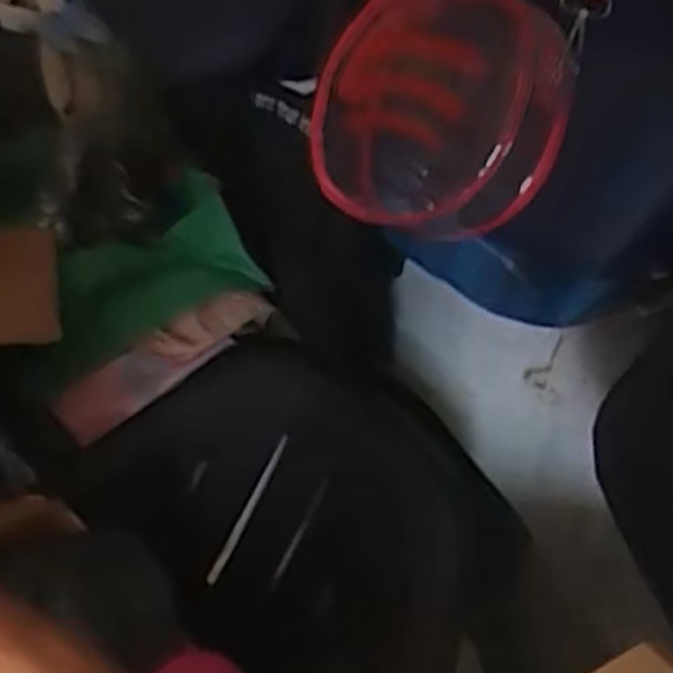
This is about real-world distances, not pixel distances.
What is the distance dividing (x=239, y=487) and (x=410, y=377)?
10.42 inches

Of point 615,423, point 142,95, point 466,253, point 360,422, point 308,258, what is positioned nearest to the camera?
point 615,423

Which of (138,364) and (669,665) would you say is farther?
(138,364)

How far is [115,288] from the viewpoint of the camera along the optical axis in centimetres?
121.8

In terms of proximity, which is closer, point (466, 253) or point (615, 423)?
point (615, 423)

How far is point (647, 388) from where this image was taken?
67.3 centimetres

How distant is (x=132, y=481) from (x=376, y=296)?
0.36m

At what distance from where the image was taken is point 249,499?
1075 millimetres

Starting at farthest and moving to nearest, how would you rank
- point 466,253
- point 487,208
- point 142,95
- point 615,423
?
point 142,95
point 466,253
point 487,208
point 615,423

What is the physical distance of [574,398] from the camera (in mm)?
1039

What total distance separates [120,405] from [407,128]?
1.678 ft

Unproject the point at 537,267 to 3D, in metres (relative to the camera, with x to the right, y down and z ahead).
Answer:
(0.175, -0.059, 0.892)

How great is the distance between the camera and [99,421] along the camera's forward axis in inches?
44.95

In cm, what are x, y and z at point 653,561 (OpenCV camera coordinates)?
(22.1, 15.7, 70.8)

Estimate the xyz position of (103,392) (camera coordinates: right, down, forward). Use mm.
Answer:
(-268, 64, 1151)

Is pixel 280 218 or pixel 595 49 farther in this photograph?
pixel 280 218

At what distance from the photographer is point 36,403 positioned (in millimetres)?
1173

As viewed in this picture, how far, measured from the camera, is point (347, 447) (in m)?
1.08

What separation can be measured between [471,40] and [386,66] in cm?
7.2

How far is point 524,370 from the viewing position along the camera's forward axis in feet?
3.47

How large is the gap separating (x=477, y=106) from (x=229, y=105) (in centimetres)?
54.7

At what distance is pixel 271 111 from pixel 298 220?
129mm

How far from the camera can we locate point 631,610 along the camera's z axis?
3.575ft
